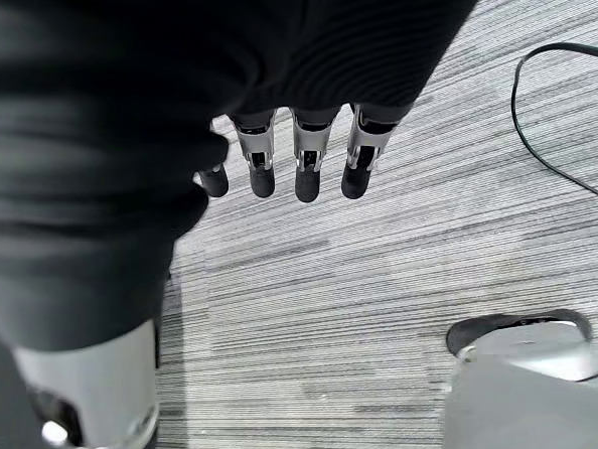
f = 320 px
What's the camera depth reading for the point at (407, 340)?
A) 55.7 centimeters
B) 38.2 centimeters
A
Let me check the distance from the point at (67, 222) to the point at (231, 362).
A) 73.8 centimeters
B) 150.1 centimeters
A
Guess how far the point at (67, 222) is from the lens.
A) 1.4 centimeters
B) 9.5 centimeters
C) 2.6 centimeters
D) 5.0 centimeters
D
Could you tell me how far apart the point at (564, 3) and the point at (434, 179) really are?
A) 33.8 centimeters
B) 57.3 centimeters
A
how far away is the point at (521, 303) from the point at (407, 340)
A) 18.2 centimeters
B) 12.1 centimeters
A
Depth reading at the point at (564, 3)?
A) 54.1 centimeters
B) 87.8 centimeters
A
Need the farther of the point at (231, 362) and the point at (115, 378) from the camera.
A) the point at (115, 378)
B) the point at (231, 362)
B
